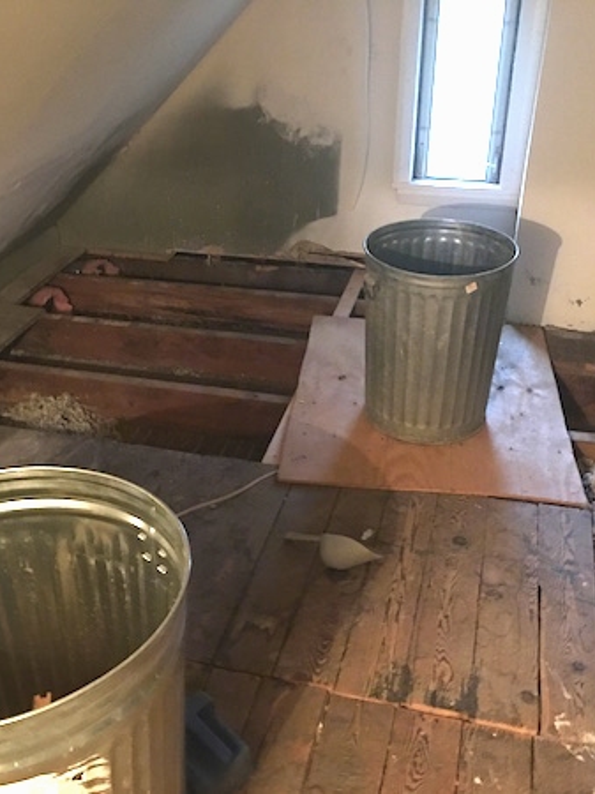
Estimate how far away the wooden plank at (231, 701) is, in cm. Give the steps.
Opposite edges: (251, 674), (233, 730)
Physical span ≈ 11.2 cm
Span in the image = √((251 − 233)² + (730 − 674)²) = 59 px
Focal length ≈ 850 px
Distance from the camera = focal length × physical span ÷ span in the image = 850 × 11.2 ÷ 59 = 161.4 cm
